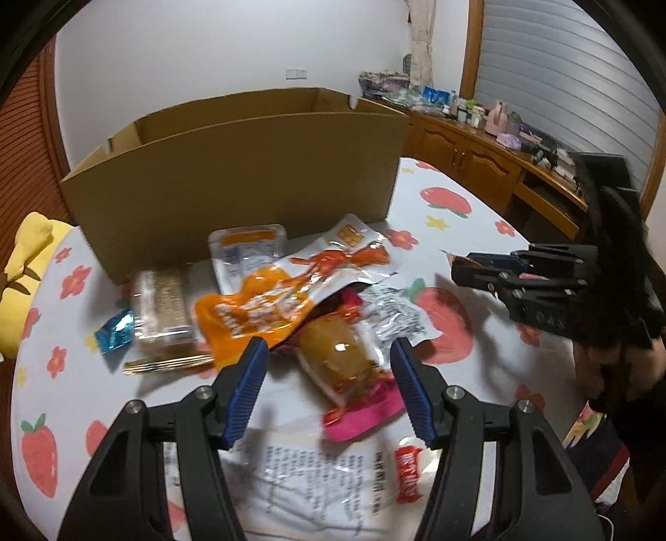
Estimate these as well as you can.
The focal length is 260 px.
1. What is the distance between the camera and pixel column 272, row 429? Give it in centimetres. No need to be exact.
13 cm
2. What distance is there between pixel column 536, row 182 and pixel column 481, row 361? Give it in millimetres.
1286 mm
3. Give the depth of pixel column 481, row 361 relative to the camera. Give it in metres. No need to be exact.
0.16 m
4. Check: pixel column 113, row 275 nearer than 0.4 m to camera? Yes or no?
yes
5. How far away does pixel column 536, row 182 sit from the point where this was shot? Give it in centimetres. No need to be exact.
90 cm
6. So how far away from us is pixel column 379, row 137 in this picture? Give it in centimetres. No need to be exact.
19 cm
